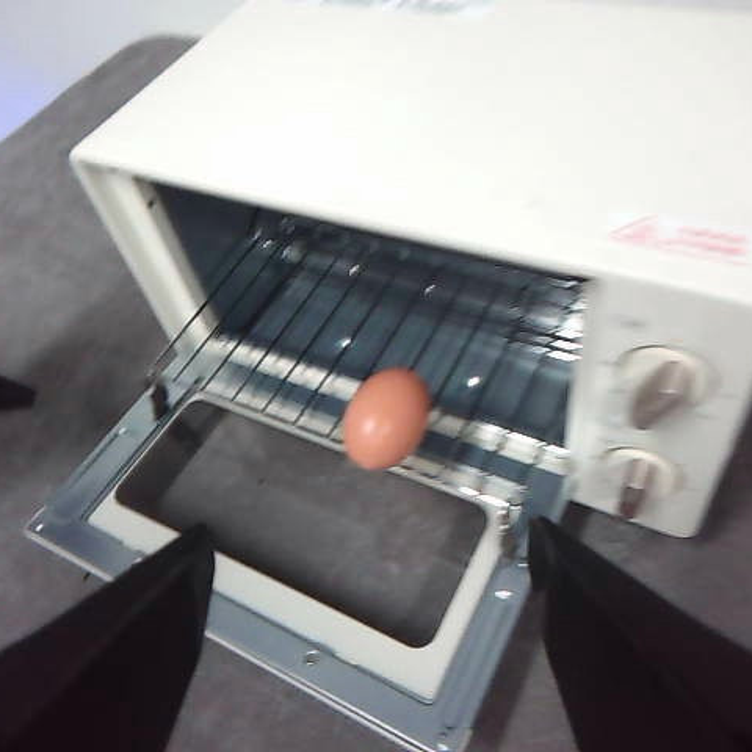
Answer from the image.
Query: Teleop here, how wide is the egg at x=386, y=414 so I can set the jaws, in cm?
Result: About 5 centimeters, judging by the image.
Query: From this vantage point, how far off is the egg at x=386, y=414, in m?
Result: Roughly 0.38 meters from the viewpoint.
